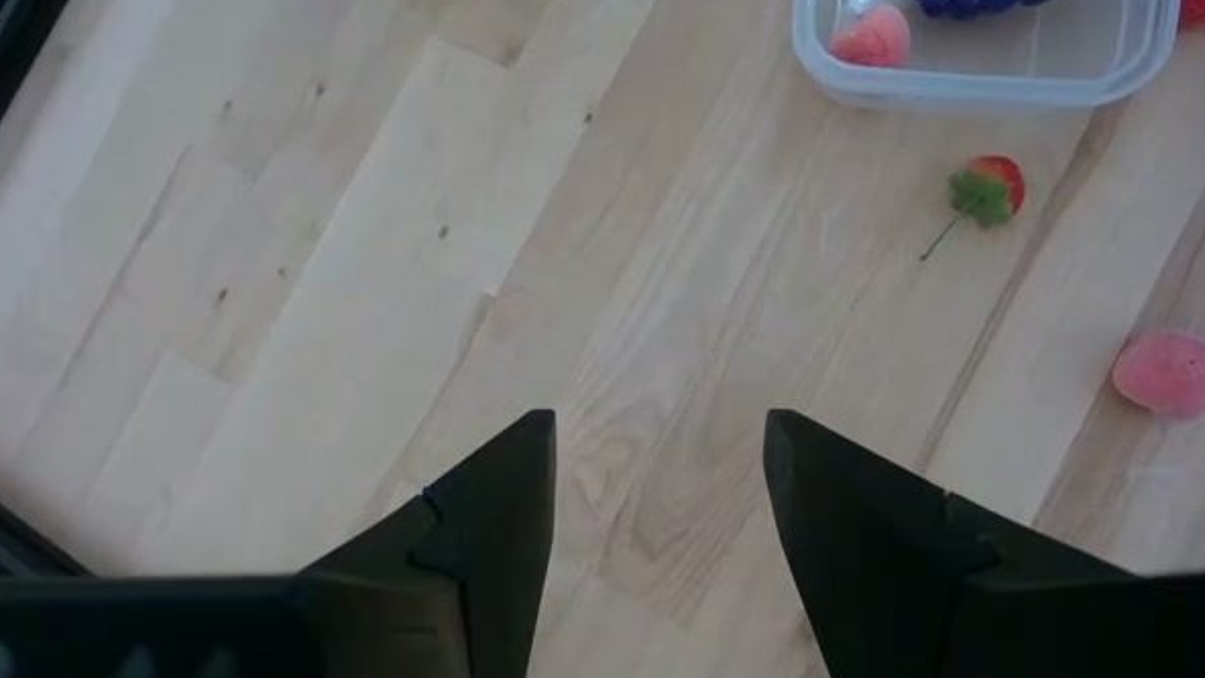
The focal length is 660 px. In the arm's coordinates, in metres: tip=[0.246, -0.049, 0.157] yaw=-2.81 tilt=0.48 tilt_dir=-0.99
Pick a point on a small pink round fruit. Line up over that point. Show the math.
Small pink round fruit: pixel (1167, 373)
Spot straight below the gripper: (684, 422)
Gap right in the picture ≈ 0.171 m
Gap up in the picture ≈ 0.016 m
Picture right, in the arm's axes = (cos(yaw), sin(yaw)) = (cos(-2.81), sin(-2.81)) = (-0.946, -0.326)
Picture up, in the arm's axes = (-sin(yaw), cos(yaw)) = (0.326, -0.946)
Move = gap right × picture right + gap up × picture up = 0.171 × (-0.946, -0.326) + 0.016 × (0.326, -0.946) = (-0.157, -0.071) m
Goal = tip + move = (0.246, -0.049) + (-0.157, -0.071) = (0.089, -0.120) m
Distance to move = √((-0.157)² + (-0.071)²) = 0.172 m
Already lined up (within 0.02 m)? 0.172 ≥ 0.02, so no
